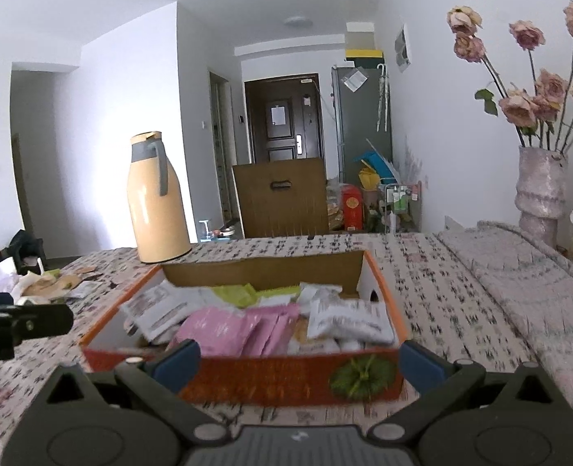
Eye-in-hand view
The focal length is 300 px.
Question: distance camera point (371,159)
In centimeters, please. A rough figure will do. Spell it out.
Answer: Two hundred sixty-three centimetres

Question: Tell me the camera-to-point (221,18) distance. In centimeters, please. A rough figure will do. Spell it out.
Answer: Two hundred ninety-five centimetres

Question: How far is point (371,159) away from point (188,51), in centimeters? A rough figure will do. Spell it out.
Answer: Two hundred eighteen centimetres

